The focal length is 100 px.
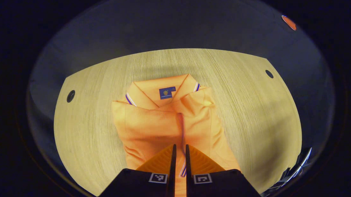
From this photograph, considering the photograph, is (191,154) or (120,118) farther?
(120,118)

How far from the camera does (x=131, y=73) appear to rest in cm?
29.5

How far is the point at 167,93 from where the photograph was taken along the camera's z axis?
0.25m

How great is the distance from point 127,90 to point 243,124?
1.073 feet

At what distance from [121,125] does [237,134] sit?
27.4 centimetres

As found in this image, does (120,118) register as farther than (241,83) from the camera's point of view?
No

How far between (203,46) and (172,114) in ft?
1.06

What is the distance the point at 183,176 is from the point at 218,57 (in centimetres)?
42.4

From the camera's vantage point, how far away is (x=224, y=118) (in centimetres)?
22.0

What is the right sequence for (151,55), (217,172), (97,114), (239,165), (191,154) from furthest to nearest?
(151,55) → (97,114) → (239,165) → (191,154) → (217,172)

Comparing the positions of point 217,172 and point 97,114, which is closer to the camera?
point 217,172

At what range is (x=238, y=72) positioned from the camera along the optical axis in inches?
11.91

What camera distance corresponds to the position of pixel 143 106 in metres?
0.23

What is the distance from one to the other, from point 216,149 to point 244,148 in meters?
0.08

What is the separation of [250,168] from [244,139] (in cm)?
10.6

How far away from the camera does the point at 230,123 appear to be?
0.702ft

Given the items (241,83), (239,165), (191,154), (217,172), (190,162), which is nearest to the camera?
(217,172)

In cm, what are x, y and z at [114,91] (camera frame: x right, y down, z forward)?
(-18.0, -2.5, 26.2)

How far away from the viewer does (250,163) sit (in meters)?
0.15

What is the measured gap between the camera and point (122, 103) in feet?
0.73

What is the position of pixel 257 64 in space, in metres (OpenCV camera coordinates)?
(0.387, -0.196, 0.343)

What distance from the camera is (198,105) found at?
216 millimetres

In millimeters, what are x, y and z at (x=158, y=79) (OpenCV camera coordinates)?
(-46, -59, 266)
